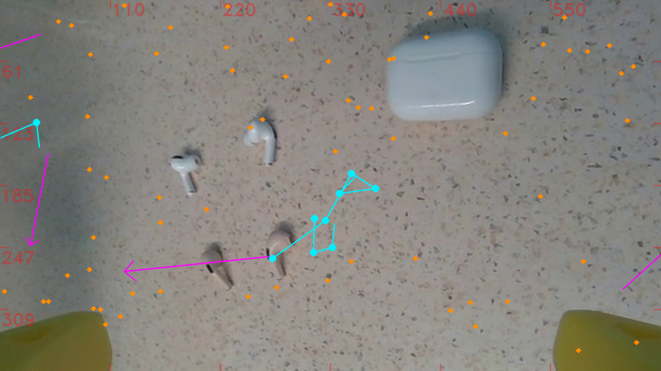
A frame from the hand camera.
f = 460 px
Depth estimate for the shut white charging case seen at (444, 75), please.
9.0 inches
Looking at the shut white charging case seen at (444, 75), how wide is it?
2.3 inches
